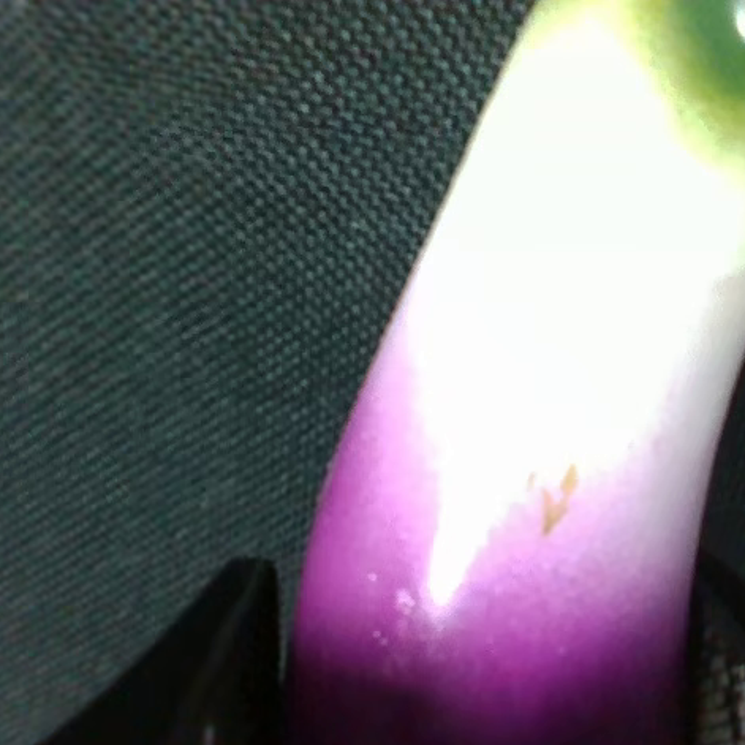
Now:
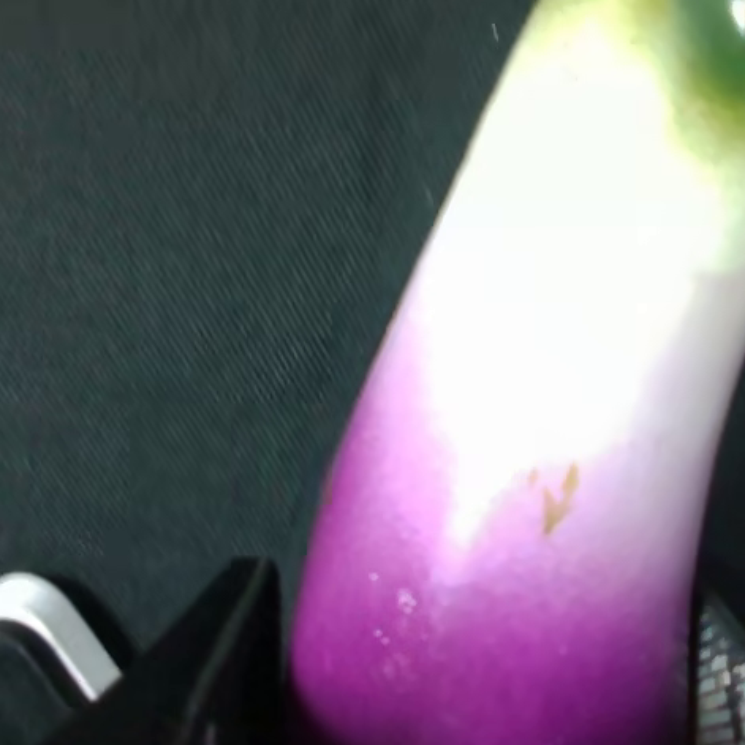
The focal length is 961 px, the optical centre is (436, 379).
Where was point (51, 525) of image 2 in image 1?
out of view
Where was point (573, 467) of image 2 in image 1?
moved
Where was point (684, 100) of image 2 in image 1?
moved
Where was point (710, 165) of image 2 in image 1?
moved
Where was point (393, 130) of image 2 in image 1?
out of view
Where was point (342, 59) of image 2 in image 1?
out of view
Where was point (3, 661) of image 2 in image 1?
out of view
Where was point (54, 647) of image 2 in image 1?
out of view
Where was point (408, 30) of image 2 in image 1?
out of view
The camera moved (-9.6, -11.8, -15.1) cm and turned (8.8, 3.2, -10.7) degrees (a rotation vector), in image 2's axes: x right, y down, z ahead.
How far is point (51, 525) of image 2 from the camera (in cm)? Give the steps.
Match in image 1: out of view, so can't triangulate
Depth ≈ 27.4 cm
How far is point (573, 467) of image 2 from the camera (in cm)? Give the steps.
Match in image 1: it moved, so can't triangulate
Depth ≈ 8.5 cm
